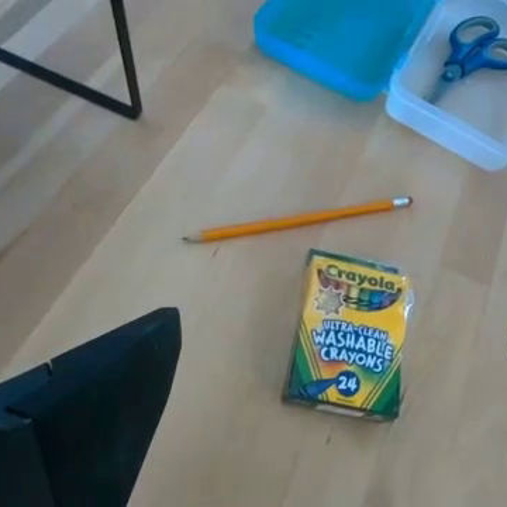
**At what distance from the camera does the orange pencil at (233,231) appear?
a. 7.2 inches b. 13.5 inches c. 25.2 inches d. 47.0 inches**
b

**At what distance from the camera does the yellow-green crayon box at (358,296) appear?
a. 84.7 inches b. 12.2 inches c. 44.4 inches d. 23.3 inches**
b

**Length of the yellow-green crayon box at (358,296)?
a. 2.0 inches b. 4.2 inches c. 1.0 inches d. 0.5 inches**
b

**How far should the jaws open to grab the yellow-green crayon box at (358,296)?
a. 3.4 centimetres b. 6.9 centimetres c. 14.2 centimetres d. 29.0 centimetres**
b

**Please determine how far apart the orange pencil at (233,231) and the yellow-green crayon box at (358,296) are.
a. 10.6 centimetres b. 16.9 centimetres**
a

